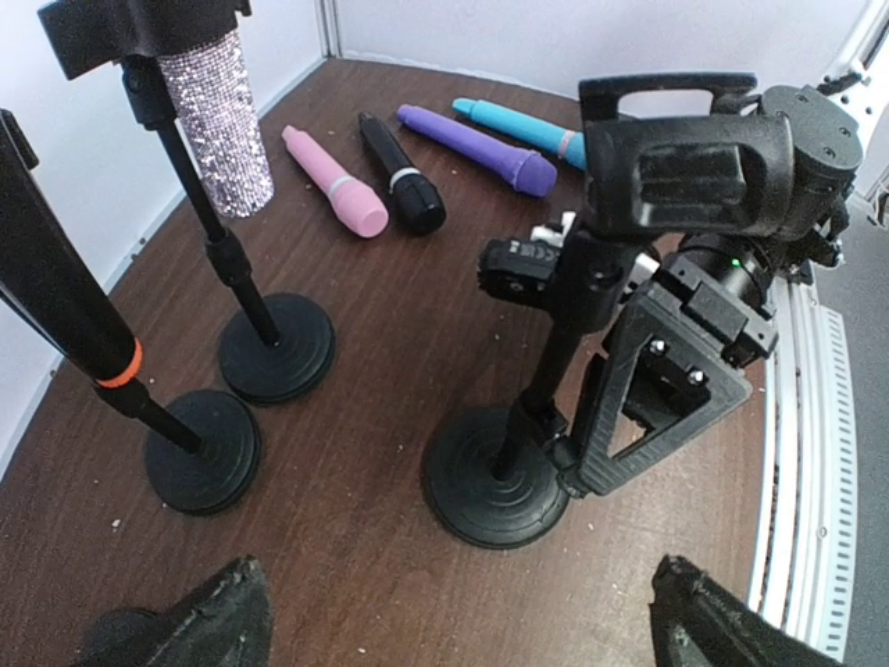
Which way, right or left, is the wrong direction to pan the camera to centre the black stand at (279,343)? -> right
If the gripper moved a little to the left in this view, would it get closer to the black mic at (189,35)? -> yes
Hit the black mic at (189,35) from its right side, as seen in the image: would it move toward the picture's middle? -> no
